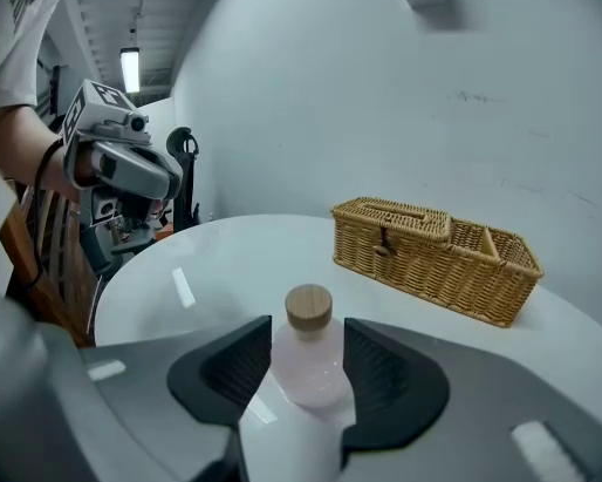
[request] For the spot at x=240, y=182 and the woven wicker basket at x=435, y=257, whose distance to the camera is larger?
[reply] That would be the spot at x=240, y=182.
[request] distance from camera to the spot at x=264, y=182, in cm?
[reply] 75.7 centimeters.
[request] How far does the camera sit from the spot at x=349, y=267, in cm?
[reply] 33.1 centimeters from the camera.
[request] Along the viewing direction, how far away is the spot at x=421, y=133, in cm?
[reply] It's 27.9 centimeters away.
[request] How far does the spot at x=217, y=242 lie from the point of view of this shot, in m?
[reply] Depth: 0.439 meters.
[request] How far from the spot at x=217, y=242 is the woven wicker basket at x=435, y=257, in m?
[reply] approx 0.464 meters
